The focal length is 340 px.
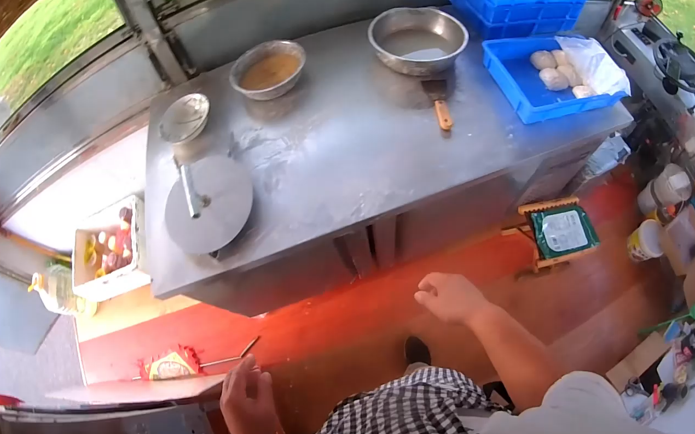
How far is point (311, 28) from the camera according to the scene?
1.094 meters

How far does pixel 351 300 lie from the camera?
1.442 metres

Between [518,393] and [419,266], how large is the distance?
105.2 centimetres

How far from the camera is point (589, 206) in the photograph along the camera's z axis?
1.530m

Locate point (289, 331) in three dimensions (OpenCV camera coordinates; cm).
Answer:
(-28.3, 52.7, 149.1)

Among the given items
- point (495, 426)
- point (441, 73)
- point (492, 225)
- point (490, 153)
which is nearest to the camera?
point (495, 426)

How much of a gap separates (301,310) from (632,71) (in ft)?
7.594

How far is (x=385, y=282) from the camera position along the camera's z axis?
1.418 meters

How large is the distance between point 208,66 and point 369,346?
1.262 m

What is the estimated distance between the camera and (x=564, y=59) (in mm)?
846

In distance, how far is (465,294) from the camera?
490 mm

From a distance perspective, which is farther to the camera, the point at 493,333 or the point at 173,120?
the point at 173,120

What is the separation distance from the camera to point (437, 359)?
1350mm

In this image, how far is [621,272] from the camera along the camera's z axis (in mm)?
1348

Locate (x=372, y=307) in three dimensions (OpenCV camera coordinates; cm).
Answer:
(10.2, 39.1, 141.3)

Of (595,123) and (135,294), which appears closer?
(595,123)

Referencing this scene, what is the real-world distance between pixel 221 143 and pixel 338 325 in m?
0.929

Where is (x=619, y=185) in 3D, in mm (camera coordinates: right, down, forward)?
(1667, -185, 1582)

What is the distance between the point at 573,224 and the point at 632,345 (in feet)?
2.683

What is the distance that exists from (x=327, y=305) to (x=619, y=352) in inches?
58.07

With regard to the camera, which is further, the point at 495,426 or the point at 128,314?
the point at 128,314

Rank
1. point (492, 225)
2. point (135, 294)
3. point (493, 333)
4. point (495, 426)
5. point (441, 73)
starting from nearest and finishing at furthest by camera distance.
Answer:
point (495, 426) → point (493, 333) → point (441, 73) → point (492, 225) → point (135, 294)

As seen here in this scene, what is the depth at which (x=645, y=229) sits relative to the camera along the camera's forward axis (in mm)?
1235
